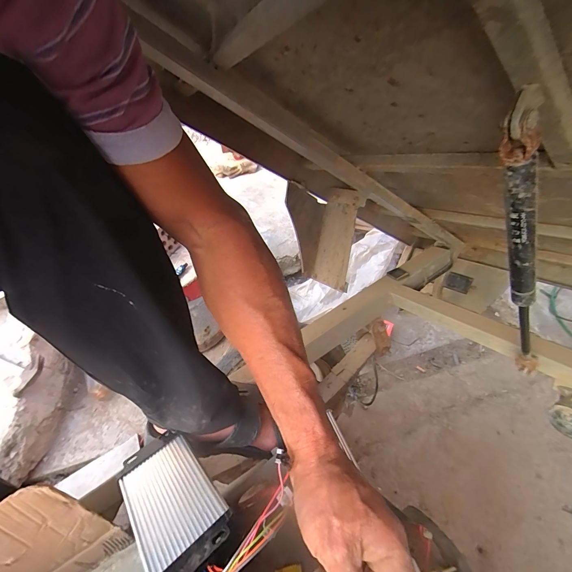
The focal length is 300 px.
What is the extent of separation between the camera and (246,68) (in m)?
0.374

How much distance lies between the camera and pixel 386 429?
94.5 centimetres

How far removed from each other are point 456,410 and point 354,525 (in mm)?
948

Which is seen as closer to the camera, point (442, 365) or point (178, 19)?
point (178, 19)

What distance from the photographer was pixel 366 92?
12.55 inches

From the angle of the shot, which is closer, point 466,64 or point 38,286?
point 38,286

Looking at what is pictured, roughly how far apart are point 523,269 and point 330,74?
0.282 m

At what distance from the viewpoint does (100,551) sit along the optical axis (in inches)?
15.92

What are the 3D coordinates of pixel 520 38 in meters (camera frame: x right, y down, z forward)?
(0.143, -0.151, 0.184)

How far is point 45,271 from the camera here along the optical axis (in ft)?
0.682

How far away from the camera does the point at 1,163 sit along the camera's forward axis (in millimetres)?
161

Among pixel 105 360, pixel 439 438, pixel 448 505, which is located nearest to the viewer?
pixel 105 360

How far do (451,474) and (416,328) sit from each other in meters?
0.532

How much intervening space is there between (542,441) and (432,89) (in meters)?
1.082

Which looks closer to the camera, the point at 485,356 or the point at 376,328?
the point at 376,328

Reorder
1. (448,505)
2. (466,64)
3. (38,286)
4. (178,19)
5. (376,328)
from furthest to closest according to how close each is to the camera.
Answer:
(448,505), (376,328), (178,19), (466,64), (38,286)

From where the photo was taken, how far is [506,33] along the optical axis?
183 millimetres

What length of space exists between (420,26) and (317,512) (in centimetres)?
37.3

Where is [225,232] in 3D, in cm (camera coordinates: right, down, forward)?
(-5.8, -5.2, 28.9)

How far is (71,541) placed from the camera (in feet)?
1.242

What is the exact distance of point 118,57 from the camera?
0.616ft

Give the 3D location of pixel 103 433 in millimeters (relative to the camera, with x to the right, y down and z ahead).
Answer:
(-571, 461, 939)

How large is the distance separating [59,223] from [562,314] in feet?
5.530
